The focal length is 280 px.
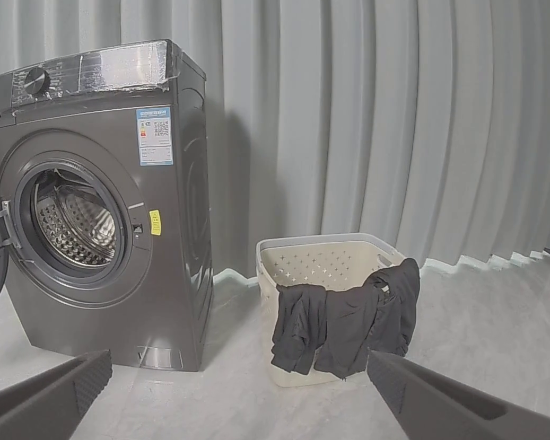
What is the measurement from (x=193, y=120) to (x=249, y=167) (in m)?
0.402

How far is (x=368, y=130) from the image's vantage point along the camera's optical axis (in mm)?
1066

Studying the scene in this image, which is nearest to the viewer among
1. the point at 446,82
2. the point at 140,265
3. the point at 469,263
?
the point at 140,265

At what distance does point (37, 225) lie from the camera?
58.2cm

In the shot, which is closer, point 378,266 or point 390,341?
point 390,341

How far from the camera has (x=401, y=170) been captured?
112.5 cm

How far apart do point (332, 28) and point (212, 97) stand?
54.5 centimetres

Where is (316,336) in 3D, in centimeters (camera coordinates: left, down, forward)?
(-9.3, 24.9, 57.1)

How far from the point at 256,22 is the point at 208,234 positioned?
783 mm

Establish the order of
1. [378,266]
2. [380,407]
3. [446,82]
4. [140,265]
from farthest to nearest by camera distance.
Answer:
[446,82] > [378,266] > [380,407] > [140,265]

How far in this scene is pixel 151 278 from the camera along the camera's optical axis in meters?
0.585

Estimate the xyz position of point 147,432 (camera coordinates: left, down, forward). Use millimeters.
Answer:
(294, 530, 528)

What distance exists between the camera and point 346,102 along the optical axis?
1.029 m

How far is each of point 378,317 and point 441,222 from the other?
95.2cm

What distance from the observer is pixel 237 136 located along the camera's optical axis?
1029 mm

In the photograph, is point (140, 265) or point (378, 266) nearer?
point (140, 265)

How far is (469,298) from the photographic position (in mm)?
1122

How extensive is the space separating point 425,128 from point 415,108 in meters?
0.114

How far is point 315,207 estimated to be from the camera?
113.6 cm

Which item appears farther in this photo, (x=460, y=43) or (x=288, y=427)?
(x=460, y=43)

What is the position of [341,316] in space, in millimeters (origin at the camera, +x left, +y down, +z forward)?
(-147, 209, 583)

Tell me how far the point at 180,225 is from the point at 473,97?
4.452ft

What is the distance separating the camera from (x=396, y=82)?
101.3 centimetres
